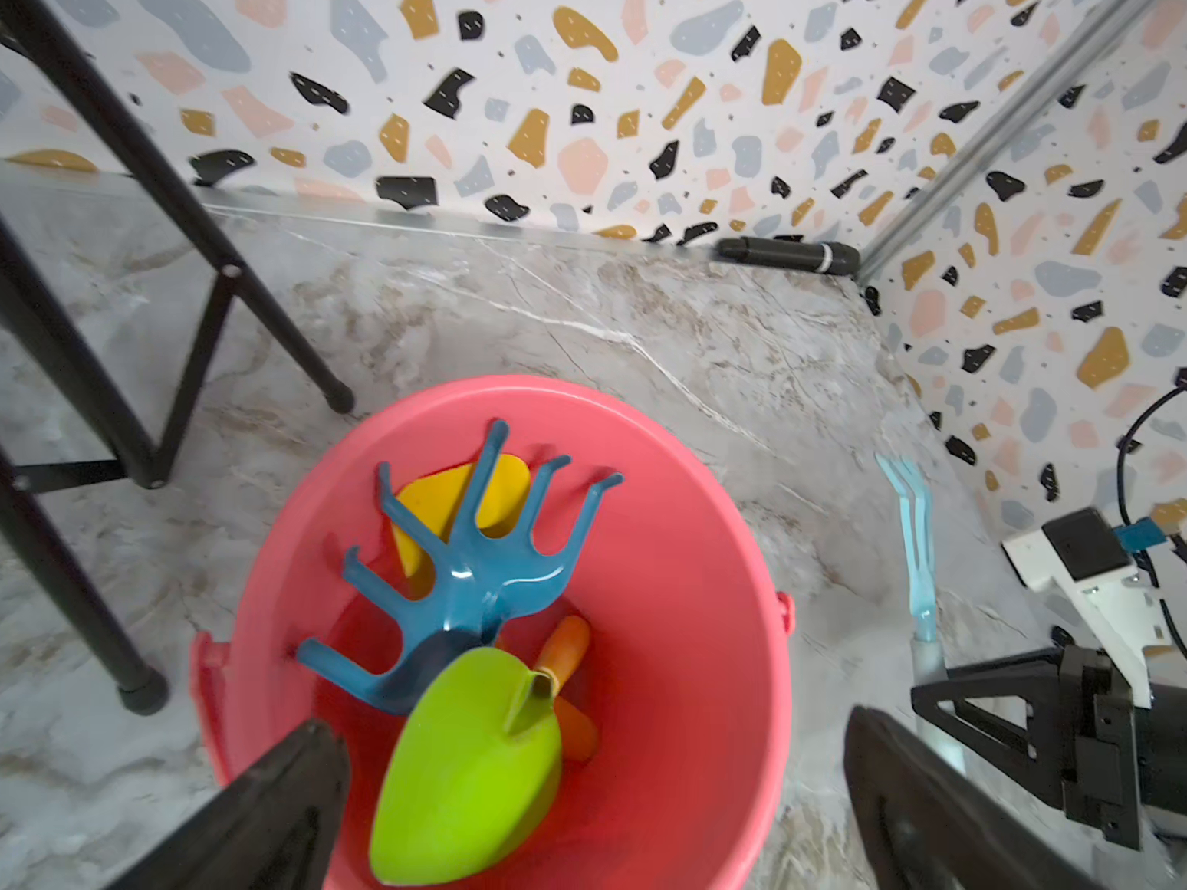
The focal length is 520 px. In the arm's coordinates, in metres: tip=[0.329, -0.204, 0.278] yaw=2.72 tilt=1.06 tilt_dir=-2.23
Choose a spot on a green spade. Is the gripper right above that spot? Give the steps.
Green spade: at (466, 774)
Spot straight below the gripper: (465, 764)
Gap right in the image ≈ 0.001 m
Gap up in the image ≈ -0.003 m
Image right, in the arm's axes = (cos(yaw), sin(yaw)) = (cos(2.72), sin(2.72)) = (-0.912, 0.409)
Image up, in the arm's axes = (-sin(yaw), cos(yaw)) = (-0.409, -0.912)
Move = gap right * image right + gap up * image up = 0.001 * (-0.912, 0.409) + (-0.003) * (-0.409, -0.912) = (0.000, 0.003) m
New position = tip + move = (0.329, -0.204) + (0.000, 0.003) = (0.329, -0.201) m
Distance to move = sqrt(0.000^2 + 0.003^2) = 0.003 m
Lined up (within 0.02 m)? 0.003 < 0.02, so yes
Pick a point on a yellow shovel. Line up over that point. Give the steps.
Yellow shovel: at (502, 487)
Spot straight below the gripper: (465, 764)
Gap right in the image ≈ 0.006 m
Gap up in the image ≈ 0.117 m
Image right, in the arm's axes = (cos(yaw), sin(yaw)) = (cos(2.72), sin(2.72)) = (-0.912, 0.409)
Image up, in the arm's axes = (-sin(yaw), cos(yaw)) = (-0.409, -0.912)
Move = gap right * image right + gap up * image up = 0.006 * (-0.912, 0.409) + 0.117 * (-0.409, -0.912) = (-0.053, -0.104) m
New position = tip + move = (0.329, -0.204) + (-0.053, -0.104) = (0.276, -0.308) m
Distance to move = sqrt((-0.053)^2 + (-0.104)^2) = 0.117 m
Lined up before the move (within 0.02 m)? 0.117 >= 0.02, so no
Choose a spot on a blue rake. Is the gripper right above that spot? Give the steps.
Blue rake: at (475, 559)
Spot straight below the gripper: (465, 764)
Gap right in the image ≈ -0.001 m
Gap up in the image ≈ 0.084 m
Image right, in the arm's axes = (cos(yaw), sin(yaw)) = (cos(2.72), sin(2.72)) = (-0.912, 0.409)
Image up, in the arm's axes = (-sin(yaw), cos(yaw)) = (-0.409, -0.912)
Move = gap right * image right + gap up * image up = -0.001 * (-0.912, 0.409) + 0.084 * (-0.409, -0.912) = (-0.033, -0.077) m
New position = tip + move = (0.329, -0.204) + (-0.033, -0.077) = (0.296, -0.281) m
Distance to move = sqrt((-0.033)^2 + (-0.077)^2) = 0.084 m
Lined up (within 0.02 m)? 0.084 >= 0.02, so no
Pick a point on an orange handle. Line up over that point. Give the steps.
Orange handle: at (563, 648)
Spot straight below the gripper: (465, 764)
Gap right in the image ≈ 0.067 m
Gap up in the image ≈ 0.060 m
Image right, in the arm's axes = (cos(yaw), sin(yaw)) = (cos(2.72), sin(2.72)) = (-0.912, 0.409)
Image up, in the arm's axes = (-sin(yaw), cos(yaw)) = (-0.409, -0.912)
Move = gap right * image right + gap up * image up = 0.067 * (-0.912, 0.409) + 0.060 * (-0.409, -0.912) = (-0.086, -0.027) m
New position = tip + move = (0.329, -0.204) + (-0.086, -0.027) = (0.243, -0.231) m
Distance to move = sqrt((-0.086)^2 + (-0.027)^2) = 0.090 m
Lined up before the move (within 0.02 m)? 0.090 >= 0.02, so no
